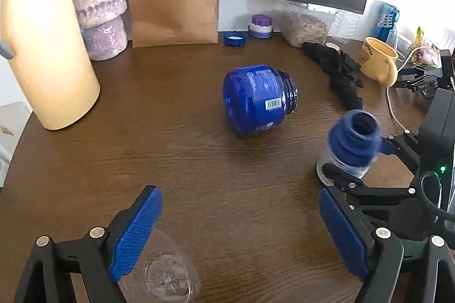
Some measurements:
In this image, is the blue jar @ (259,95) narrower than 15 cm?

yes

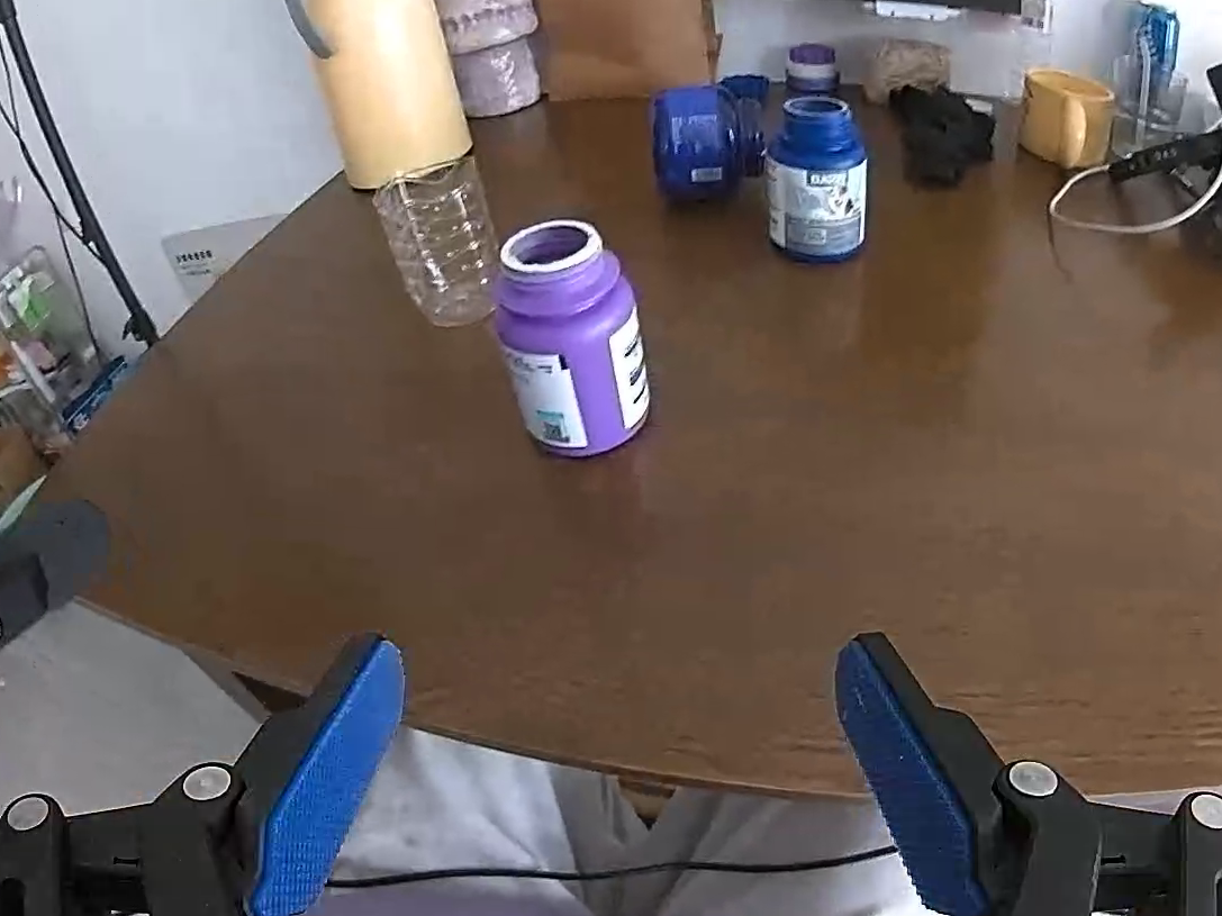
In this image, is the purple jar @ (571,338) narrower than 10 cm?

yes

